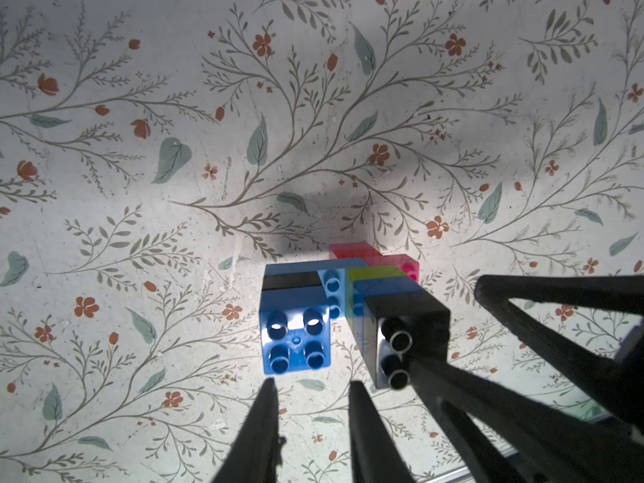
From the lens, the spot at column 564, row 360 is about 13.0 centimeters away.
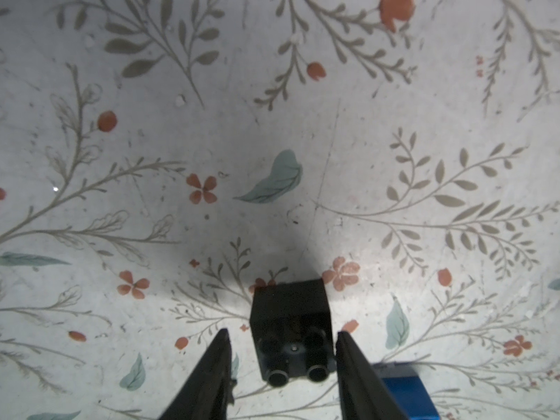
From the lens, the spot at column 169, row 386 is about 12.7 centimeters away.
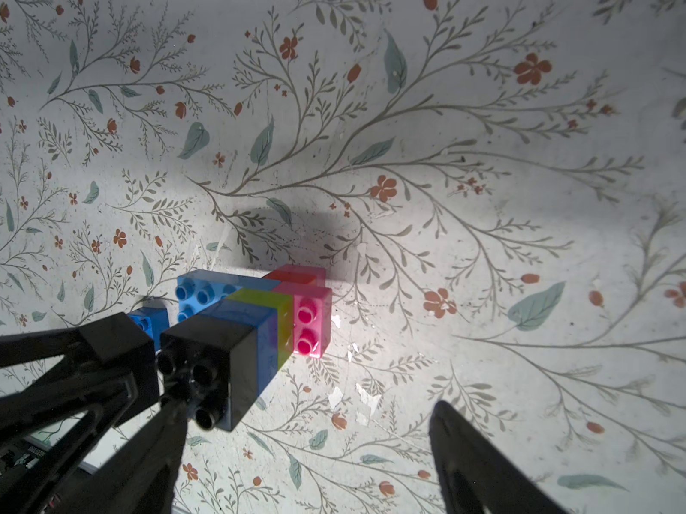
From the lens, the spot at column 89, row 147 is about 23.8 centimeters away.
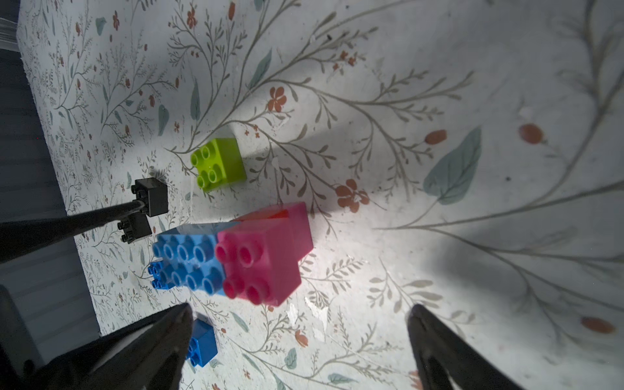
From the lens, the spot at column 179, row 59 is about 19.1 centimeters away.
